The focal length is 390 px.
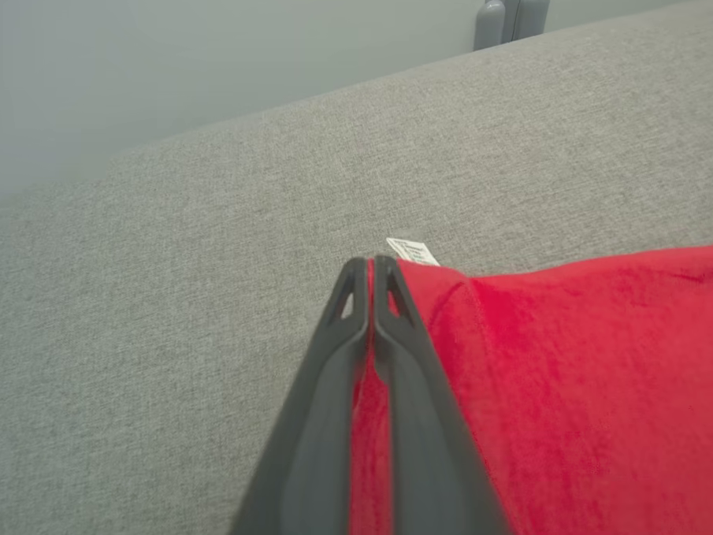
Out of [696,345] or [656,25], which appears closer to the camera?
[696,345]

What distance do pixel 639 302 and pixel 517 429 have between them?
74 millimetres

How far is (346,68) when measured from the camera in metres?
0.517

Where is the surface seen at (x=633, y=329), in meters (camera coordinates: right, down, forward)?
(0.110, 0.025, 0.151)

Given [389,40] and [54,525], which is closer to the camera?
[54,525]

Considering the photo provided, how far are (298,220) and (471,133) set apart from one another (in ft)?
0.361

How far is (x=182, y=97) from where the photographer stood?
49.9cm

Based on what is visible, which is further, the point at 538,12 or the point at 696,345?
the point at 538,12

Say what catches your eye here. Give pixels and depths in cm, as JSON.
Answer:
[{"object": "white label", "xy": [411, 252], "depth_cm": 17.9}]

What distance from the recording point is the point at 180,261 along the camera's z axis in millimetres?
200

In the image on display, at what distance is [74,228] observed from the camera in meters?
0.230

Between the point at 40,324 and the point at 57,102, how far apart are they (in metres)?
0.421

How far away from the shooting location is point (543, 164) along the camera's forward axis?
0.195m

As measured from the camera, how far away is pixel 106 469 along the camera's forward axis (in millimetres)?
157

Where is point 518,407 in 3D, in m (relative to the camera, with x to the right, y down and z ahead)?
(0.060, 0.052, 0.143)

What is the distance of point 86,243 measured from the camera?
0.220m

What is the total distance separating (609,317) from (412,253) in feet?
0.278

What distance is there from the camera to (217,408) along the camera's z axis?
0.161 metres
